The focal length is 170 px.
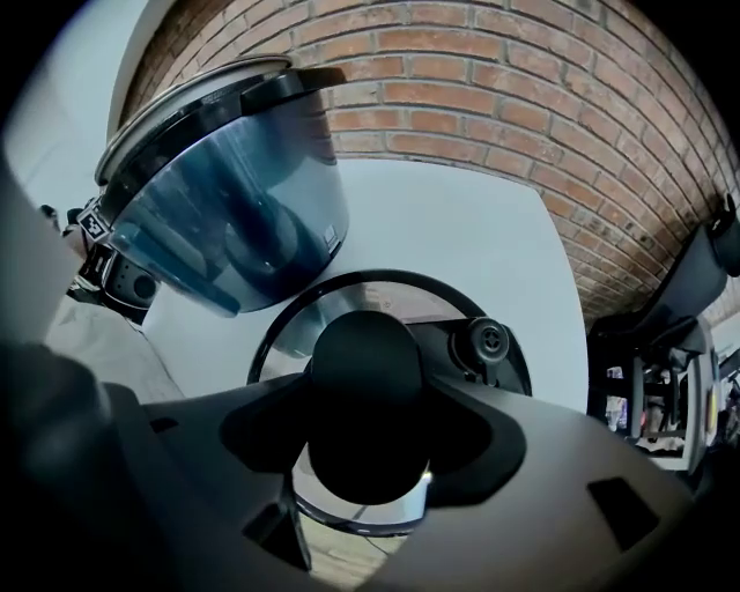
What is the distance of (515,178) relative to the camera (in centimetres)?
30.6

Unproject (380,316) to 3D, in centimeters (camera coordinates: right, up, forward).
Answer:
(0.7, -1.5, 10.3)

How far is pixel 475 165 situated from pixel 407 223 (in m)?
0.273

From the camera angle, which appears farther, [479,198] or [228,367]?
[479,198]

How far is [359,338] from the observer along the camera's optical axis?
9.9cm

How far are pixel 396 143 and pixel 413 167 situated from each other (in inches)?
3.06

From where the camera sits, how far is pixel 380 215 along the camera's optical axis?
283 mm

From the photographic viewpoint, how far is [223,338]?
0.196 m

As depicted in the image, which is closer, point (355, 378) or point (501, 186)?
point (355, 378)

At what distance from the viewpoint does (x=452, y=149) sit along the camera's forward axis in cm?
31.6

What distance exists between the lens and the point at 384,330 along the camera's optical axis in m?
0.100

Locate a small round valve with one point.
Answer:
[488, 338]

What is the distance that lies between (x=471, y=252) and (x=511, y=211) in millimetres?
160

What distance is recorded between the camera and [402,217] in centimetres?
27.6

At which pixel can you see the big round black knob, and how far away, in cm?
(364, 380), 9.0 cm

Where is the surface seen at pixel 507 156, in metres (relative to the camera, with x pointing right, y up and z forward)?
(0.308, 0.302, 0.276)

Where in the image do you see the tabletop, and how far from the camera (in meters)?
(463, 231), 0.251 meters

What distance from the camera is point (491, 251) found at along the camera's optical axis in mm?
229

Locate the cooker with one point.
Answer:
[243, 207]

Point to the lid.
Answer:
(337, 302)

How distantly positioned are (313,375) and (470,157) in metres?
0.497

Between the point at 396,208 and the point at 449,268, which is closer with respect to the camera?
the point at 449,268
